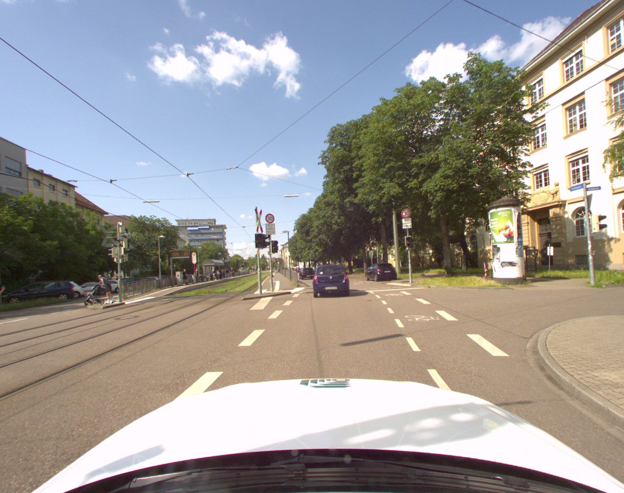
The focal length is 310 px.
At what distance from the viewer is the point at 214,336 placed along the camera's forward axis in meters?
6.84

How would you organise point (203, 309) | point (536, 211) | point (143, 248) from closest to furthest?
point (203, 309) < point (536, 211) < point (143, 248)

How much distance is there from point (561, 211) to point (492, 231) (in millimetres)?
14365

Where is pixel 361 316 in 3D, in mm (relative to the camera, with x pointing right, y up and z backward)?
(1427, -2004, -8730)

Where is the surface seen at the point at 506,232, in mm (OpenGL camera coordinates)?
(9698, 689, -14999)

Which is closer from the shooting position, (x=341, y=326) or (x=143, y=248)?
(x=341, y=326)

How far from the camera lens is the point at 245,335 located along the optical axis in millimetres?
6988

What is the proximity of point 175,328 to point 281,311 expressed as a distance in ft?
11.1

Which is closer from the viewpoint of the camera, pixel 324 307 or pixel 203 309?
pixel 324 307

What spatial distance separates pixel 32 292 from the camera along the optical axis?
23.6 meters

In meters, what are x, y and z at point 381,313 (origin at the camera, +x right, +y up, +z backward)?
(2.09, -1.99, -8.98)

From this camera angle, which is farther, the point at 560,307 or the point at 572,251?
the point at 572,251

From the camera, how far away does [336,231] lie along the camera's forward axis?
131 ft

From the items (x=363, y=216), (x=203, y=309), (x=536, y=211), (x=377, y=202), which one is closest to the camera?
(x=203, y=309)

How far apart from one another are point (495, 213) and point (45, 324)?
19.4 m

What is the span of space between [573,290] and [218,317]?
13.6 m

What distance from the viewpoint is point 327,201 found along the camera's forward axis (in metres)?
29.1

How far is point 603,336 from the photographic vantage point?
17.2 ft

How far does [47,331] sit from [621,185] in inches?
1252

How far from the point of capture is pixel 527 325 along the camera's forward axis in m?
6.90

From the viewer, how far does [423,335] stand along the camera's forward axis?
20.7 ft

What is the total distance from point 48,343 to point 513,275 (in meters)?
17.7

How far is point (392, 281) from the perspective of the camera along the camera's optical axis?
22525 millimetres
